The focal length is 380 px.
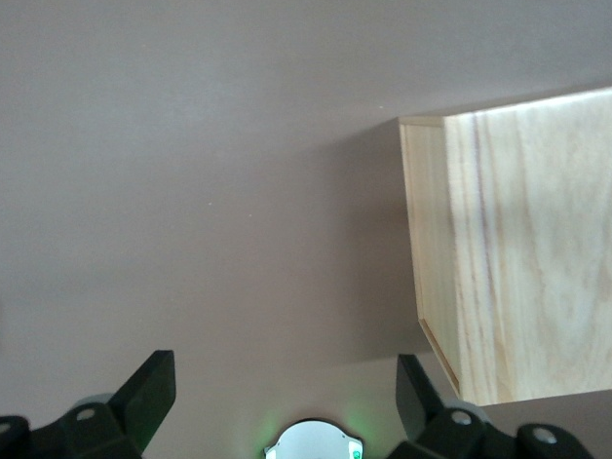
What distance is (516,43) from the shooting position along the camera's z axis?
52.9cm

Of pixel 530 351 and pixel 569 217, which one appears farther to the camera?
pixel 530 351

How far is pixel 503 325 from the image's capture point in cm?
41.6

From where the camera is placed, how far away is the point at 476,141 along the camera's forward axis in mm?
361

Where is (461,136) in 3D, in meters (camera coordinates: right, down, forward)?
(0.149, -0.089, 0.360)

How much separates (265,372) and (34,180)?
1.639ft

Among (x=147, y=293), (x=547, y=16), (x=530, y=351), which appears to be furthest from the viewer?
(x=147, y=293)

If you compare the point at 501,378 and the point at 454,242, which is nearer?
the point at 454,242

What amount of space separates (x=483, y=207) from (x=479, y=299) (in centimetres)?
10.4

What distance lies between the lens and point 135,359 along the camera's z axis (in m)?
0.684

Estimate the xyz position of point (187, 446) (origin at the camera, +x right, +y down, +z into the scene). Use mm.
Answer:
(-234, 429, 738)

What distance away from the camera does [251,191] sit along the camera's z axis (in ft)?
1.953

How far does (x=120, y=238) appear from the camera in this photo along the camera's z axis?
2.039 feet

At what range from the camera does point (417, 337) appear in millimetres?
660

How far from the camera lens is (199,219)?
610 millimetres

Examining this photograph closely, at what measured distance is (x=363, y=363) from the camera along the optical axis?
0.676 meters

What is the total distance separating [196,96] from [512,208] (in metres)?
0.447

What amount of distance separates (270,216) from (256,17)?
287 mm

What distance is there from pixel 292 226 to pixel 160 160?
0.753ft

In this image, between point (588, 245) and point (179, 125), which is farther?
point (179, 125)

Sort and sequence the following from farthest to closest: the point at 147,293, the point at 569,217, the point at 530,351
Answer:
the point at 147,293, the point at 530,351, the point at 569,217

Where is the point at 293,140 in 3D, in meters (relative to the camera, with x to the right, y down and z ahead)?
(-0.018, -0.134, 0.572)

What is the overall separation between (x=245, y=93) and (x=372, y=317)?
1.372 feet
